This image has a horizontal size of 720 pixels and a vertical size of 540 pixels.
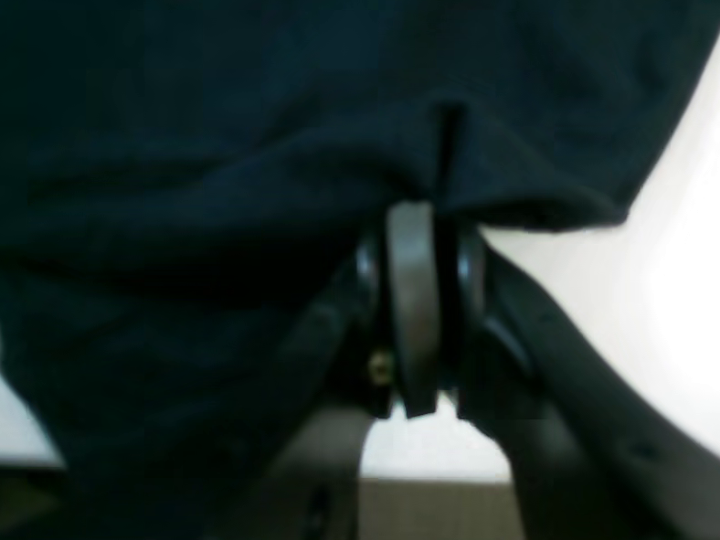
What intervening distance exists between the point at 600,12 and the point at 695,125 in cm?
5.3

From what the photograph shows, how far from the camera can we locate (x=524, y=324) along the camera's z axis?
76 mm

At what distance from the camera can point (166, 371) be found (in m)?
0.16

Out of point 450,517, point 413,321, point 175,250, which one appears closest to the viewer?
point 413,321

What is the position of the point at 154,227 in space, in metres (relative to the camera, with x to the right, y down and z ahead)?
(-0.056, -0.012, 0.150)

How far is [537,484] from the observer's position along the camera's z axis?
7.1 cm

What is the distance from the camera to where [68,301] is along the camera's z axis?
15.9 cm

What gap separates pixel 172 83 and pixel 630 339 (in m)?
0.17

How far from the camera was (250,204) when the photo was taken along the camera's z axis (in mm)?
144

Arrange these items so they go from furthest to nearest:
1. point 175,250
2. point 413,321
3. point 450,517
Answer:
1. point 450,517
2. point 175,250
3. point 413,321

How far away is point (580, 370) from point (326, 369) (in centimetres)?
3.6

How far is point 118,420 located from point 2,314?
0.145 ft

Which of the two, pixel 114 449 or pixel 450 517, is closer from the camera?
pixel 114 449

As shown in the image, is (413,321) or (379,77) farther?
(379,77)

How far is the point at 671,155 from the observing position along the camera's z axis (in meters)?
0.16

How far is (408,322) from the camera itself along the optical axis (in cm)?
9.5

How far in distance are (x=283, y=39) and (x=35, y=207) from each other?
0.287 ft

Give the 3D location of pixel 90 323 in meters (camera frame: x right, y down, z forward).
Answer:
(-0.077, 0.016, 0.158)

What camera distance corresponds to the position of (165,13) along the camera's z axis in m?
0.16

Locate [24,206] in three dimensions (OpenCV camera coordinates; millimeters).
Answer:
(-96, -18, 162)

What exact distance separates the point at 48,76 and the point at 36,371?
0.09 m

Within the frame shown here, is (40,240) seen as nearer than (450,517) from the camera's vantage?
Yes

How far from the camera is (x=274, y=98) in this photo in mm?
156
